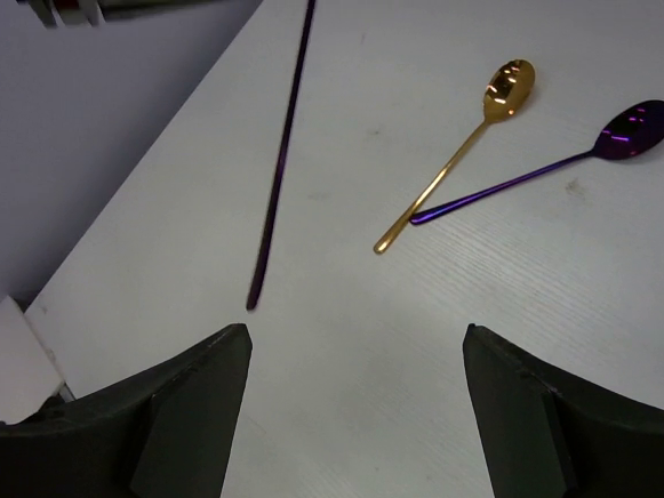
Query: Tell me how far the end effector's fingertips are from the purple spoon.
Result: 30.3 centimetres
